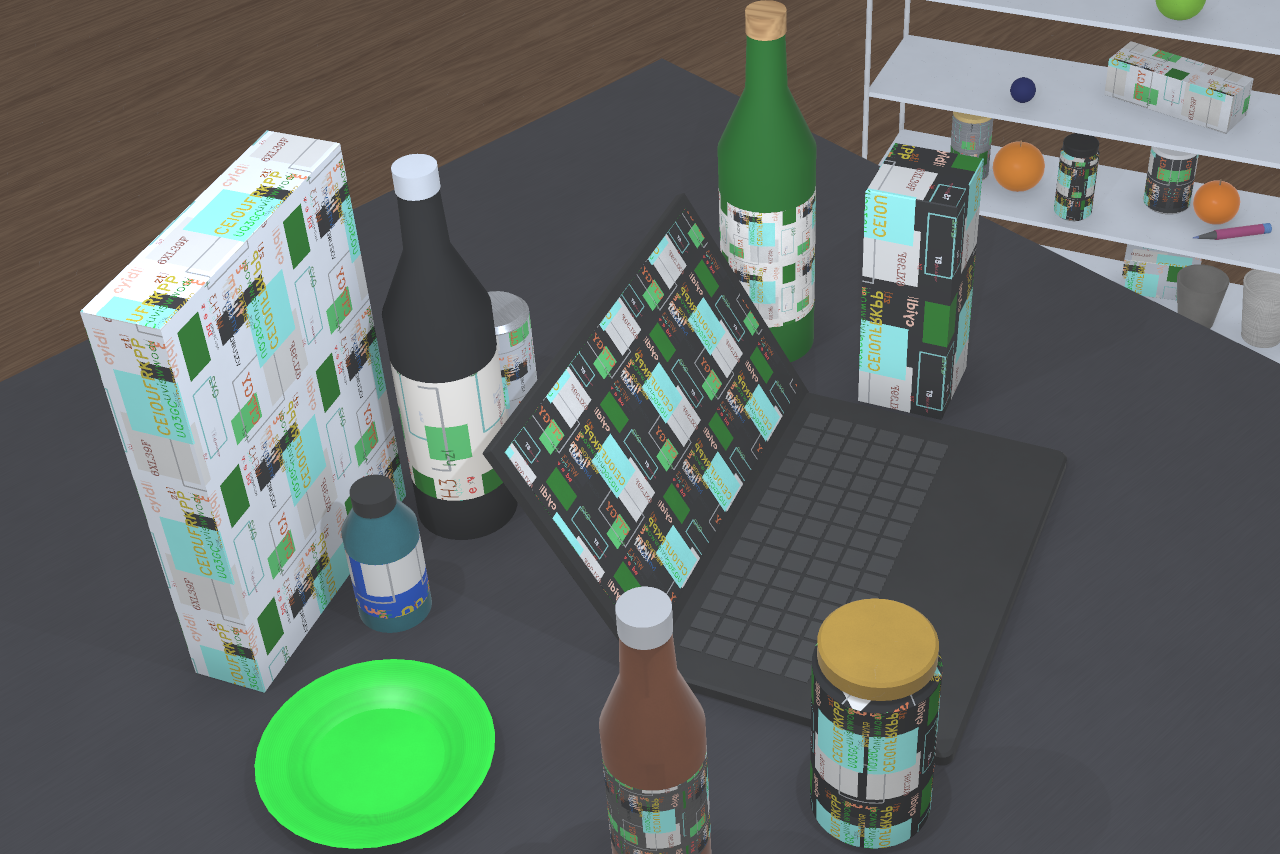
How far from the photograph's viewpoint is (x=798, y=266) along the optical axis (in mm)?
1399

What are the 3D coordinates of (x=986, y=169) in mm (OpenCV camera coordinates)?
(578, -430, 2955)

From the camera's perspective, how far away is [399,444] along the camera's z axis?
140.4 centimetres

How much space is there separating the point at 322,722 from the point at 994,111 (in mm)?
1910

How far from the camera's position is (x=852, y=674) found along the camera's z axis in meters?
1.00

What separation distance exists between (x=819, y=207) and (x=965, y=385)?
283 millimetres

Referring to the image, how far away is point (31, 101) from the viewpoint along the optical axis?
374.1 cm

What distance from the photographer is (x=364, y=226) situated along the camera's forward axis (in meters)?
1.65

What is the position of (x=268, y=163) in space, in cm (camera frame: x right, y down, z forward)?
(-23.9, -16.9, 113.9)

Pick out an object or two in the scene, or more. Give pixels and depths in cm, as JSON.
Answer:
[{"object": "bottle", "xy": [770, 187], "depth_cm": 134.3}, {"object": "box", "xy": [918, 278], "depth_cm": 131.5}]

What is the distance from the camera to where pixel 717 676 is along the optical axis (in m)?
1.19

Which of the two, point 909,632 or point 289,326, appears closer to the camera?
point 909,632

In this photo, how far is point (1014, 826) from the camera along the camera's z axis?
1.09 m

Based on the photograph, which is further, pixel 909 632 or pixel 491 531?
pixel 491 531

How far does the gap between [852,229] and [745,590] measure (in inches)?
18.72

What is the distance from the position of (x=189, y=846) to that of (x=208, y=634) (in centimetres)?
14.6

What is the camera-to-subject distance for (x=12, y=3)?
409.9 centimetres

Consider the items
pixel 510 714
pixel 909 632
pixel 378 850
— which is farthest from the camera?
pixel 510 714
